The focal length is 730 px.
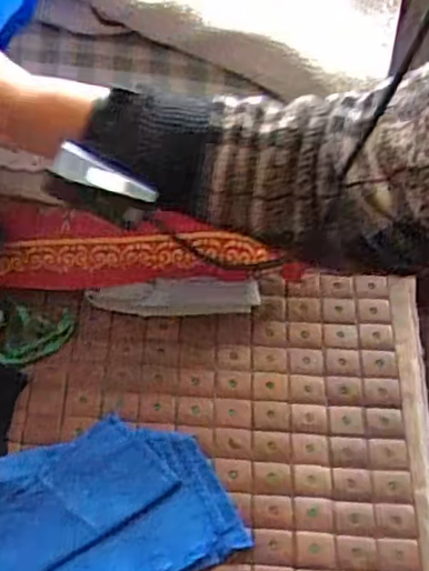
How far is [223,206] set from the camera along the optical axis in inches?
18.97

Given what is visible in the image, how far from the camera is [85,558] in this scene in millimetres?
662

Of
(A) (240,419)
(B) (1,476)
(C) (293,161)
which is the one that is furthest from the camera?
(A) (240,419)

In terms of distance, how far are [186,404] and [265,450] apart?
0.090m

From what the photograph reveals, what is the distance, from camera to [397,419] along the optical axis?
0.768 meters

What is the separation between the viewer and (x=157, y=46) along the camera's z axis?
685 mm

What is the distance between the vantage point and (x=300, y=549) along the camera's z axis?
688mm

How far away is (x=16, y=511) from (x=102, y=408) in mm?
132

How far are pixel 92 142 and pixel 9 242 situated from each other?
1.015ft

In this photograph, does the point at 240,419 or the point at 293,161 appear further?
the point at 240,419

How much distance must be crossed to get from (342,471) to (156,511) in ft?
0.609

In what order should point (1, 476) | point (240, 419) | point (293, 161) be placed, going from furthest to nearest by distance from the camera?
point (240, 419), point (1, 476), point (293, 161)

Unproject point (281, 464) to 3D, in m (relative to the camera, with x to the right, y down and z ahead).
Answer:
(0.064, 0.173, 0.727)

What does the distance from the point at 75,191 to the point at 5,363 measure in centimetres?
35.9

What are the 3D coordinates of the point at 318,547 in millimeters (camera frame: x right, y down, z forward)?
(93, 238, 692)

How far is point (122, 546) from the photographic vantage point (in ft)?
2.200

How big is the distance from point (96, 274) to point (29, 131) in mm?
296

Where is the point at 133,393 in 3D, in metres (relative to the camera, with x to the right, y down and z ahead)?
(-0.084, 0.111, 0.757)

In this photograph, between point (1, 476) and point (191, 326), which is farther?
point (191, 326)

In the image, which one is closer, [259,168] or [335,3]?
[259,168]

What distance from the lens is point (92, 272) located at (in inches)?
30.16

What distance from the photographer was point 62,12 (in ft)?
2.177

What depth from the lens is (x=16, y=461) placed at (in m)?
0.688
